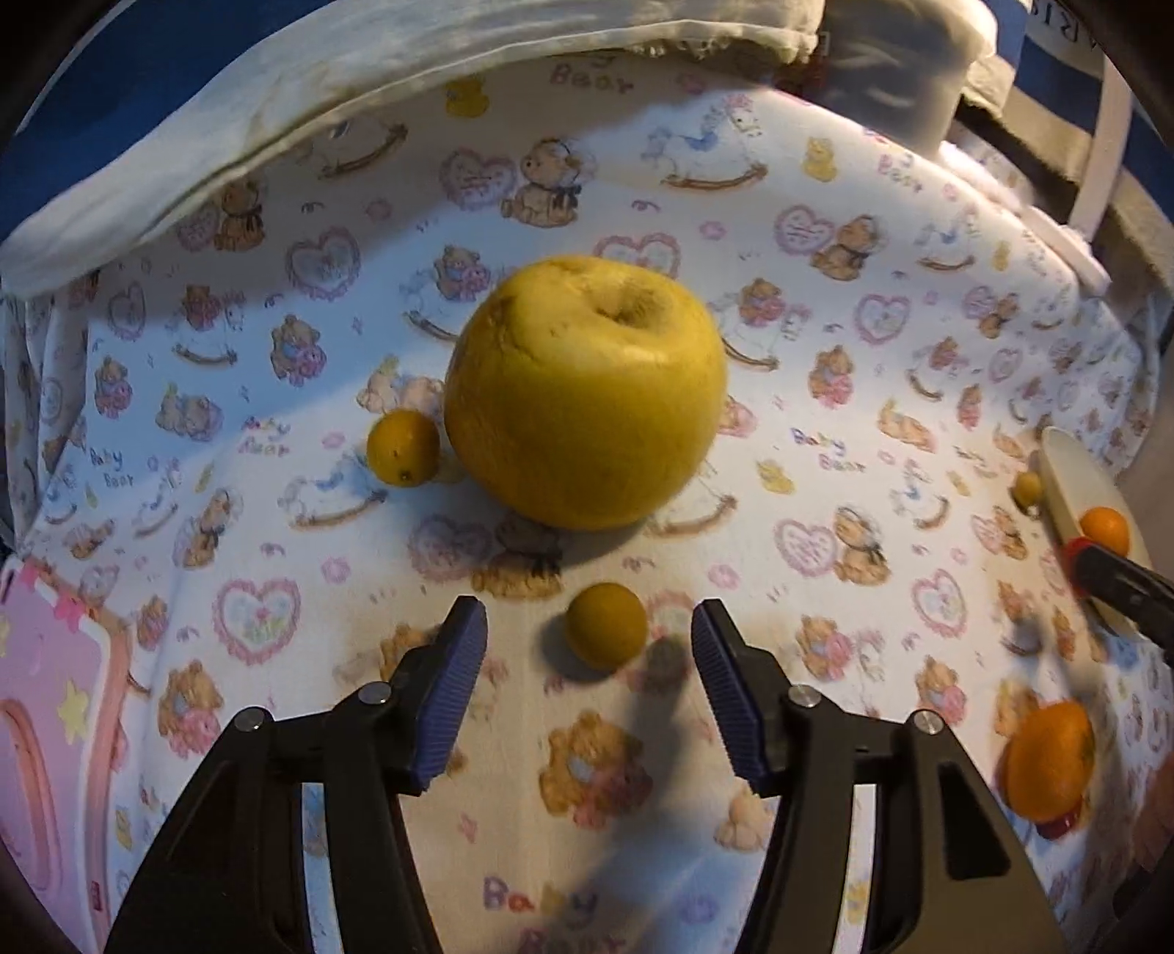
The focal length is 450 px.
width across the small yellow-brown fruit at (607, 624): 2.4 cm
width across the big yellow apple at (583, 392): 7.9 cm
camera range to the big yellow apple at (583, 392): 10.5 cm
